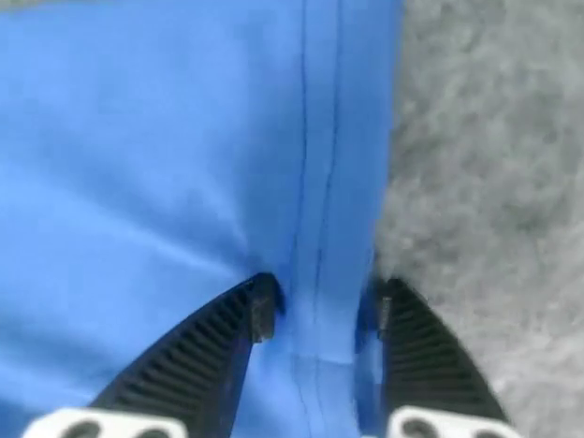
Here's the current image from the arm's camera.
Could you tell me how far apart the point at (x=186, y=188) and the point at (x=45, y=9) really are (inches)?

Looks like 1.9 in.

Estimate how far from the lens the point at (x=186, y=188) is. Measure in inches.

4.2 in.

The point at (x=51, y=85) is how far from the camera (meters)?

Estimated at 0.096 m.

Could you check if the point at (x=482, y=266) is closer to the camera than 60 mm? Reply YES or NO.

NO

